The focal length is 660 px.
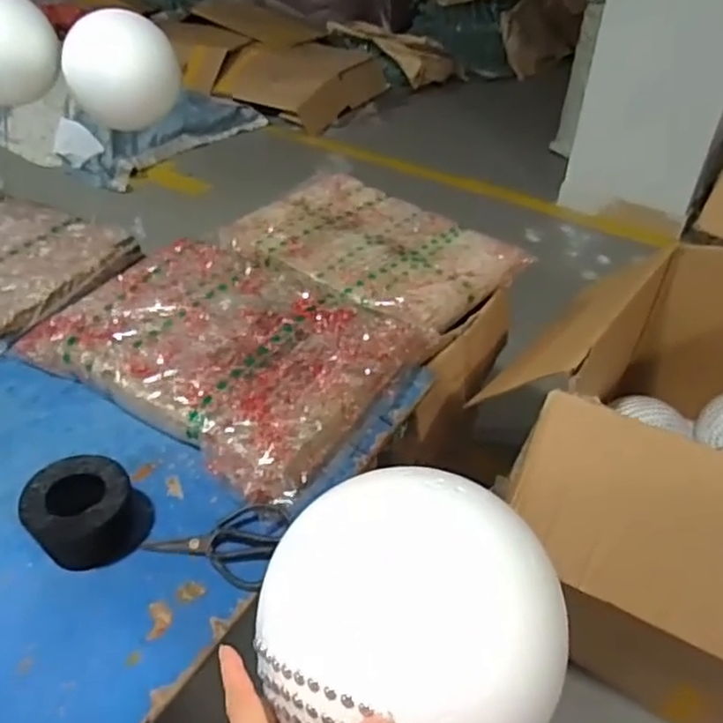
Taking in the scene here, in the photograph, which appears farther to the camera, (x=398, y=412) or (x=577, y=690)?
(x=577, y=690)

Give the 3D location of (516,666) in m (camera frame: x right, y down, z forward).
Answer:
(0.086, 0.169, 0.366)

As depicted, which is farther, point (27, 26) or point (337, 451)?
point (27, 26)

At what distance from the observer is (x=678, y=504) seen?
87.4 cm

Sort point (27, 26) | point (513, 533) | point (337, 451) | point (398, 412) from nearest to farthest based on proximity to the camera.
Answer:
point (513, 533) < point (337, 451) < point (398, 412) < point (27, 26)

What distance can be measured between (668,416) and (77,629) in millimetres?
1131

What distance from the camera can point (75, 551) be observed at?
75.8cm

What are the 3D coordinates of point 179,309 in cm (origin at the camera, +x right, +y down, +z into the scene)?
(-29.3, -8.3, 106.3)

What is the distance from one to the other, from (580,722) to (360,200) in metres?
1.210

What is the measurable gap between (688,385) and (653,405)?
231 millimetres

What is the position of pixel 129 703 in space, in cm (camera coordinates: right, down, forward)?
(-22.9, 33.7, 65.1)

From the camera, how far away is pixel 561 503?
96.2 cm

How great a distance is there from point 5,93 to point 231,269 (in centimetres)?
57.7

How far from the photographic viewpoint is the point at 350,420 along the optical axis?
90.2 cm

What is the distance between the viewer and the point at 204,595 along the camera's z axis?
0.741 metres

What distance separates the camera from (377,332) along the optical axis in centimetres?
101.7

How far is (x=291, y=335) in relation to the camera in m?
1.011

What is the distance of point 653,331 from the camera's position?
1.504m

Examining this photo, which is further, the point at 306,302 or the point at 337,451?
the point at 306,302

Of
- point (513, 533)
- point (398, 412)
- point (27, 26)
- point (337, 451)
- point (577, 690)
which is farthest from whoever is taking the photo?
point (577, 690)

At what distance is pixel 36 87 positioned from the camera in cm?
127.6

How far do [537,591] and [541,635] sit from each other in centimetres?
2.5

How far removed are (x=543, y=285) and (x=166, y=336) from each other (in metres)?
1.985
